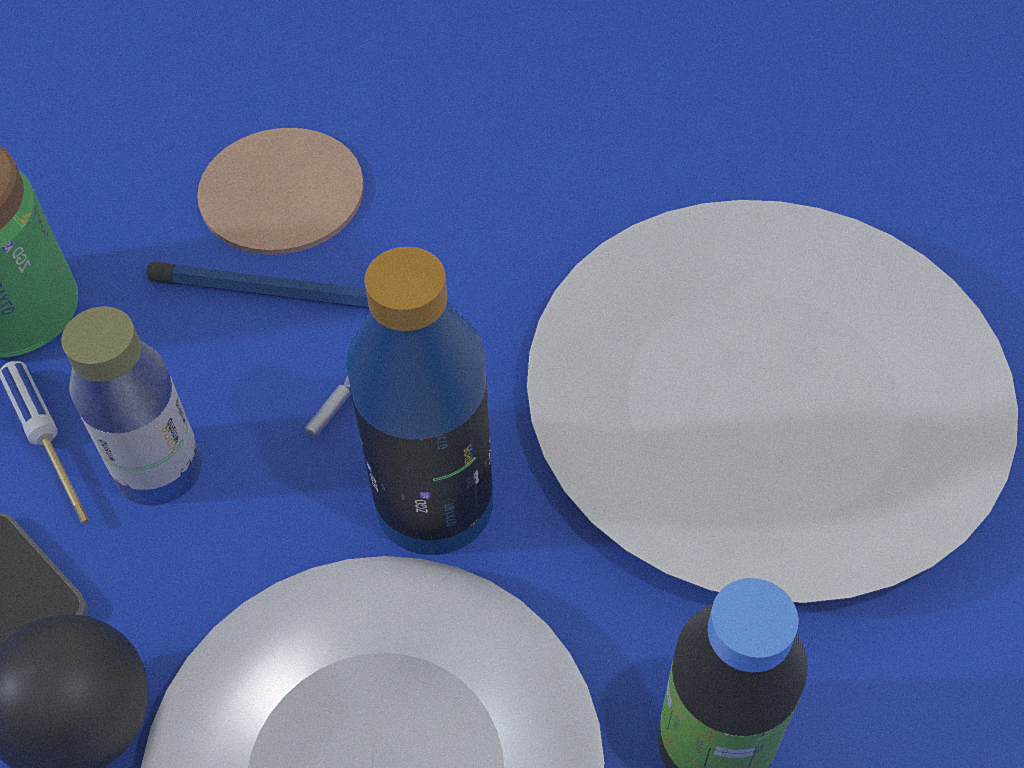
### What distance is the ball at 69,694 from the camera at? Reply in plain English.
Measured from the camera, the ball at 69,694 is 51.5 cm away.

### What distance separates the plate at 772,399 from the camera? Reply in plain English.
In this image, the depth of the plate at 772,399 is roughly 65.8 cm.

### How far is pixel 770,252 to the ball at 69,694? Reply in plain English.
Measured in 3D, the distance from pixel 770,252 to the ball at 69,694 is 40.7 cm.

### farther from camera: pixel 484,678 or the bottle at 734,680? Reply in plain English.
Checking pixel 484,678 against the bottle at 734,680, the farther from the camera turns out to be pixel 484,678.

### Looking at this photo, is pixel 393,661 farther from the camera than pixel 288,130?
Nope

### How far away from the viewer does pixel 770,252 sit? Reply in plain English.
Pixel 770,252 is at a depth of 70.1 cm.

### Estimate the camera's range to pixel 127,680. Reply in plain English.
Looking through the camera, pixel 127,680 is about 53.3 cm away.

